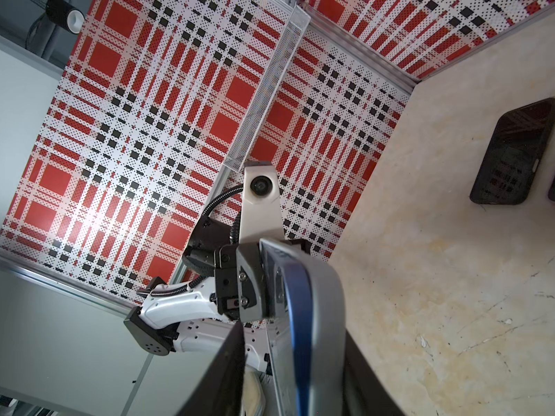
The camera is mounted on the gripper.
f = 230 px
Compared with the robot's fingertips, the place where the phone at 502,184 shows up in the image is higher.
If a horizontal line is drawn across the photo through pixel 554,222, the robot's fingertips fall below it.
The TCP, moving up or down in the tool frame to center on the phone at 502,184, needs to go 4.1 cm down.
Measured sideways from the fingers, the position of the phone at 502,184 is 31.8 cm to the right.
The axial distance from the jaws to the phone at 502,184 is 24.6 cm.
